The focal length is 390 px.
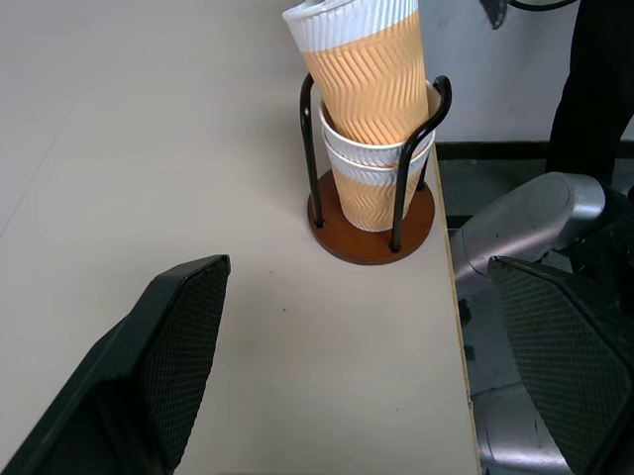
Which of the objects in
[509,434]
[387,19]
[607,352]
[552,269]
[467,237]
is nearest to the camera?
[607,352]

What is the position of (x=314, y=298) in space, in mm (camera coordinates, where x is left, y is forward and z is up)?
(2, 295, -45)

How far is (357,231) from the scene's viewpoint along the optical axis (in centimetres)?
31.1

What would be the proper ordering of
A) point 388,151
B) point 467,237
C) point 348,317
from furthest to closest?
point 467,237 > point 348,317 > point 388,151

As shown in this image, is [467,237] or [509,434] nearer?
[509,434]

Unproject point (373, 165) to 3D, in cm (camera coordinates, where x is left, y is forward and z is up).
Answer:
(-3.3, 22.8, 4.3)

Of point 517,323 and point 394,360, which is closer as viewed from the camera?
point 517,323

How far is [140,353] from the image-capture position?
0.061 metres

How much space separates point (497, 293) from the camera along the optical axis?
10.2 cm

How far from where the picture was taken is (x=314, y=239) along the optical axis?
0.321m

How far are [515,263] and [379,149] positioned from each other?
5.29 inches

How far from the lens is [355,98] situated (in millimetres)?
194

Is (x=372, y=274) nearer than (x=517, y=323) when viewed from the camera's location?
No

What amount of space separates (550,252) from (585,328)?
45.9 centimetres

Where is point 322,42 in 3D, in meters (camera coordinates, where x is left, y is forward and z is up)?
(-0.002, 0.173, 0.089)

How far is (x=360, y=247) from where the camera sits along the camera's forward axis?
303 mm

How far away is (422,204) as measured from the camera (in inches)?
12.57

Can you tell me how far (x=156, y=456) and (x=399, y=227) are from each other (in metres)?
0.226

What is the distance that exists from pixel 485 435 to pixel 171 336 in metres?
0.478

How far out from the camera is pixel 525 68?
0.880 metres

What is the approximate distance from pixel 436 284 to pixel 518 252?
215 millimetres

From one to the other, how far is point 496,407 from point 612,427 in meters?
0.444

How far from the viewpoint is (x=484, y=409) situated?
455mm
